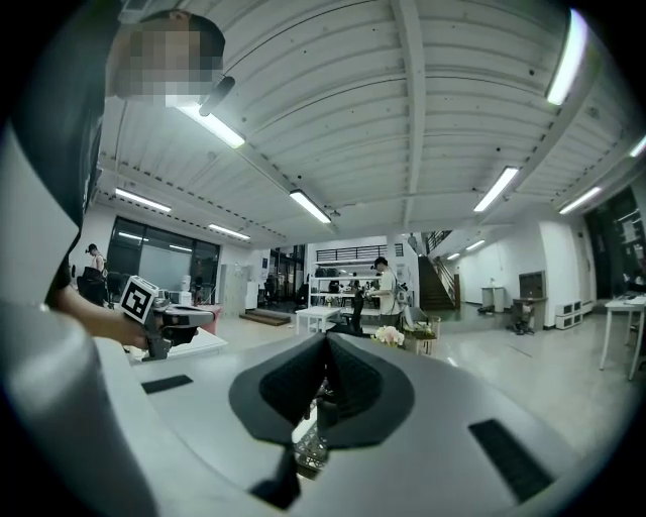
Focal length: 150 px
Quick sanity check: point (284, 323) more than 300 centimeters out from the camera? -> Yes.
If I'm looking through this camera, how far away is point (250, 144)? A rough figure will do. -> ~154 centimeters.
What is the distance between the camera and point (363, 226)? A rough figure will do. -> ~422 centimeters.
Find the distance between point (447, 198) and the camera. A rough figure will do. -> ~247 centimeters.
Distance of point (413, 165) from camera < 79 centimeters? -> No.
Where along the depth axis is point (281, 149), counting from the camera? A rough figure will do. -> ~168 centimeters.
